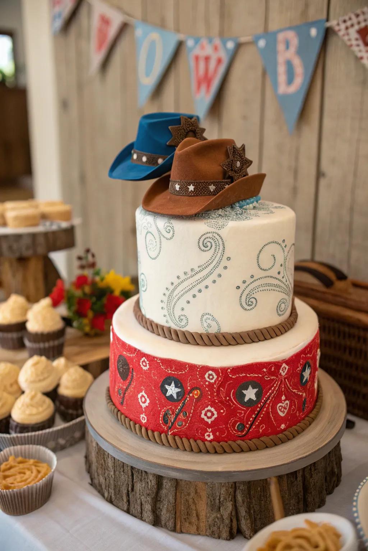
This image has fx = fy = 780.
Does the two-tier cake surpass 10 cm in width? Yep.
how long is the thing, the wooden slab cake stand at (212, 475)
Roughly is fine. 28 cm.
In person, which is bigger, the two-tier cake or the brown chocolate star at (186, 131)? The two-tier cake.
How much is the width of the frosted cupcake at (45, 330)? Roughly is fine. 6 cm.
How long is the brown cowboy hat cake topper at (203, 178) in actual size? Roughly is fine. 13 cm.
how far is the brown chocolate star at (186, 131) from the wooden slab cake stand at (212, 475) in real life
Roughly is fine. 40 cm.
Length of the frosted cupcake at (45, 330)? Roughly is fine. 9 cm.
